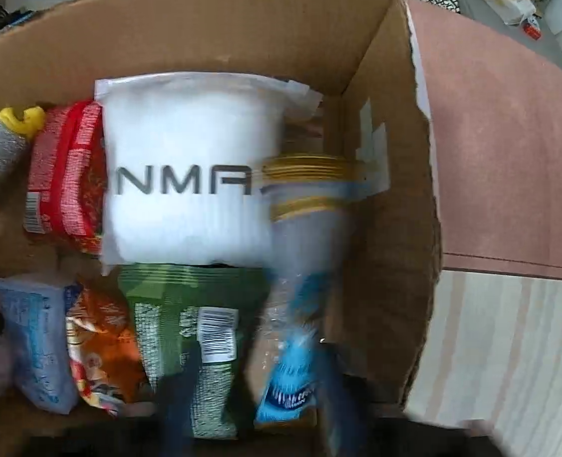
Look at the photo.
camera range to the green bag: 14 centimetres
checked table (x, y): not in this picture
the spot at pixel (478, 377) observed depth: 20 centimetres
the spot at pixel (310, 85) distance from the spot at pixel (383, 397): 18 centimetres
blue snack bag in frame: true
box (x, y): (407, 141)
